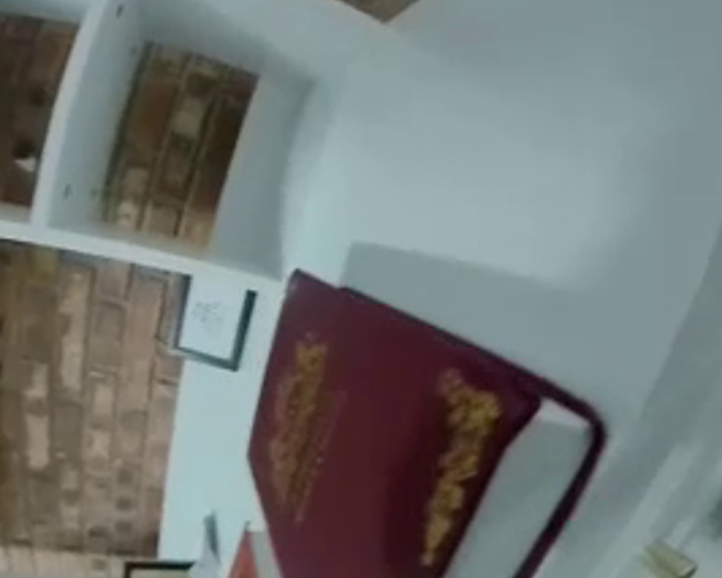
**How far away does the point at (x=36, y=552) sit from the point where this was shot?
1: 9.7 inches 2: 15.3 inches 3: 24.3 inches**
3

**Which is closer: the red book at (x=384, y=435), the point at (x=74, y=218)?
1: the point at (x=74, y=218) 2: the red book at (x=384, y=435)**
2

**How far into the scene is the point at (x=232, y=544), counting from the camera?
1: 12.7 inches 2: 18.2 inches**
2

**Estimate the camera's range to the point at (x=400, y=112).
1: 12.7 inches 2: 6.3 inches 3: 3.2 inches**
1

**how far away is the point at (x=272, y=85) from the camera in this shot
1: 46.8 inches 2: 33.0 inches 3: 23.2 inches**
3

